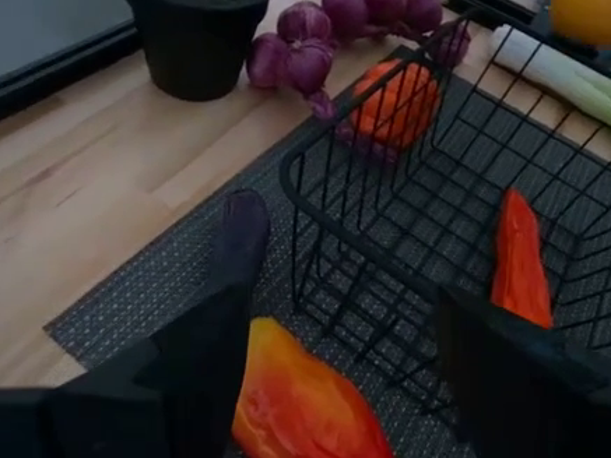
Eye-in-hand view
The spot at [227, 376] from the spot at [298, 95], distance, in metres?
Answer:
~0.384 m.
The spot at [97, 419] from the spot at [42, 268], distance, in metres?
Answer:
~0.277 m.
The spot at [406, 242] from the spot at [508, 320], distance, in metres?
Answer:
~0.276 m.
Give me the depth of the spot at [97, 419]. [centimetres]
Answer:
~4.2 cm.
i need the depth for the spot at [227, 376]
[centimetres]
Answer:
~8.7 cm.
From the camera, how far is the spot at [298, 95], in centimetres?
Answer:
~43.7 cm.
